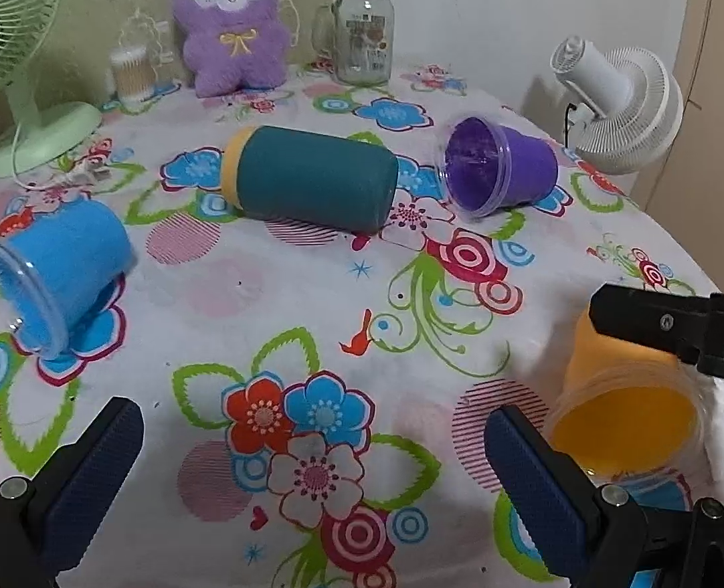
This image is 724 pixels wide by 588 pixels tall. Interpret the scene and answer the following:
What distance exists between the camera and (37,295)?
0.153m

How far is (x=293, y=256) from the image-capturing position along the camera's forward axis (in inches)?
10.04

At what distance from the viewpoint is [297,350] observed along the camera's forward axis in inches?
8.22

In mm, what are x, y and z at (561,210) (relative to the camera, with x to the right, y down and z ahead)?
(172, -69, 318)

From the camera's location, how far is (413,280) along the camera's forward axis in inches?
9.81

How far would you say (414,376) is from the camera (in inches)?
7.99

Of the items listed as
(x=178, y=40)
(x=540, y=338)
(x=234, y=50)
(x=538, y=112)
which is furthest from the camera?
(x=538, y=112)

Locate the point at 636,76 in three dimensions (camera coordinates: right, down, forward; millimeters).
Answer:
(552, -409, 588)

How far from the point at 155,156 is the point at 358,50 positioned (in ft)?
0.913

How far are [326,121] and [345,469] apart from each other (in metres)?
0.347

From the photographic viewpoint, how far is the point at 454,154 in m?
0.313

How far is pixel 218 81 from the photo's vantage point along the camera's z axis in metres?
0.432

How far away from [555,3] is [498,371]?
0.841 m

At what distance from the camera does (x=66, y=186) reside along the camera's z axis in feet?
1.002

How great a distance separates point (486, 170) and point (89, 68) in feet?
1.759

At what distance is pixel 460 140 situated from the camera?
0.306 metres

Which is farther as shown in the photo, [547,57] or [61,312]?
[547,57]

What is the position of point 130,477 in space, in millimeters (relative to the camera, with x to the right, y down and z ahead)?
(-101, 85, 151)

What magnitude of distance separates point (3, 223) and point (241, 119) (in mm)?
271

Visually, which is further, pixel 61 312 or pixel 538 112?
pixel 538 112

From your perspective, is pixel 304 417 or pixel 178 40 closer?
pixel 304 417

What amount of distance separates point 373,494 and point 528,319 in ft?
0.448

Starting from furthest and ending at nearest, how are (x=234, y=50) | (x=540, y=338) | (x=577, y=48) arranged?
(x=577, y=48)
(x=234, y=50)
(x=540, y=338)
